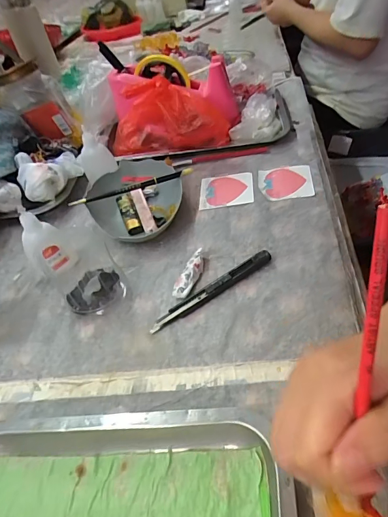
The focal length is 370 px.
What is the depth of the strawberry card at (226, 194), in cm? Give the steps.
Edge pixels: (199, 196), (253, 188)
Physical size ≈ 7.6 cm
Size in the image = √((253 - 199)² + (196 - 188)²) = 55 px
Distance from the camera = focal length · physical size / size in the image = 370 · 7.6 / 55 = 51.1 cm
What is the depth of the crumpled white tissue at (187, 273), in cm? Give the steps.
Edge pixels: (202, 249), (174, 297)
Physical size ≈ 6.1 cm
Size in the image = √((202 - 174)² + (297 - 249)²) = 56 px
Distance from the camera = focal length · physical size / size in the image = 370 · 6.1 / 56 = 40.3 cm
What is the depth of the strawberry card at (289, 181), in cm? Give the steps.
Edge pixels: (258, 186), (312, 179)
Physical size ≈ 7.5 cm
Size in the image = √((312 - 258)² + (186 - 179)²) = 54 px
Distance from the camera = focal length · physical size / size in the image = 370 · 7.5 / 54 = 51.4 cm
